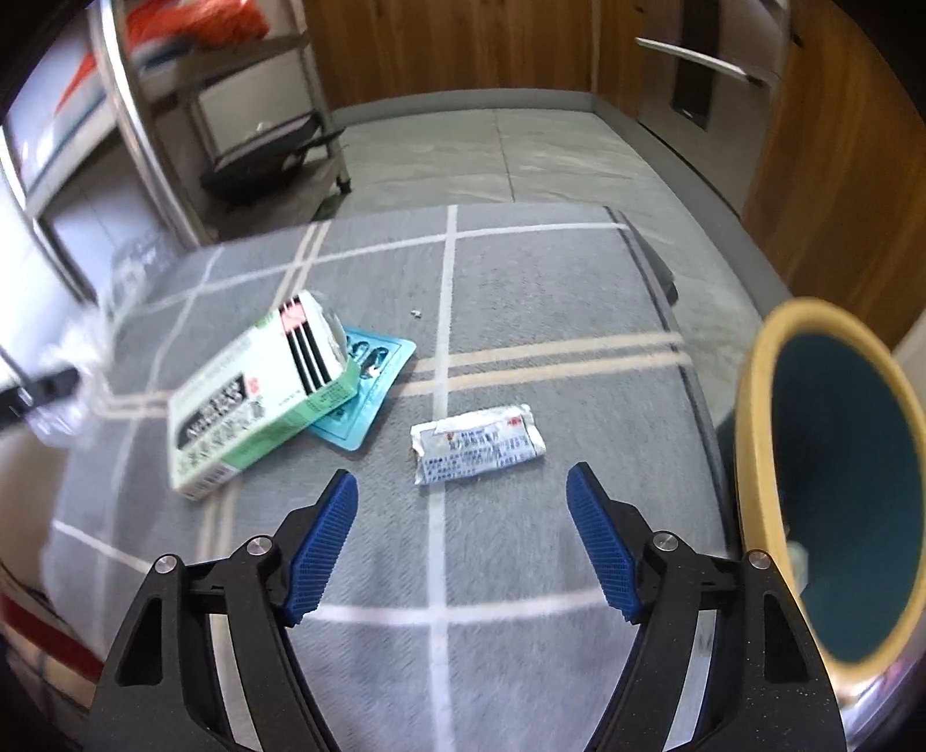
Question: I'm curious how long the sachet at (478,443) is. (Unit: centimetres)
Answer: About 5.6 centimetres

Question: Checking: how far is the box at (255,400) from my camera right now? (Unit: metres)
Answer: About 0.159 metres

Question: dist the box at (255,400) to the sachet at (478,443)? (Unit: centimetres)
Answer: About 11.4 centimetres

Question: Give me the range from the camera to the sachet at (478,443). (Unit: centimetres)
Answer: About 15.5 centimetres

